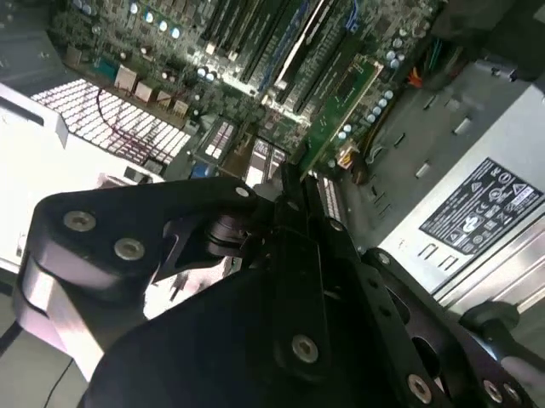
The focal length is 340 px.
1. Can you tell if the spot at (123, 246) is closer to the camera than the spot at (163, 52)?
Yes.
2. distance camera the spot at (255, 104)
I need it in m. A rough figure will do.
0.35
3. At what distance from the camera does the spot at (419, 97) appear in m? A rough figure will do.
0.30
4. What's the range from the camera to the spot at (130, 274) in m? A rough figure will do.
0.07
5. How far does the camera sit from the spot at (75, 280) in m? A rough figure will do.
0.07
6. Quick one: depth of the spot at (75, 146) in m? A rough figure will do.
0.22
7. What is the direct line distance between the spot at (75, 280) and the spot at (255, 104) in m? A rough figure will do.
0.30
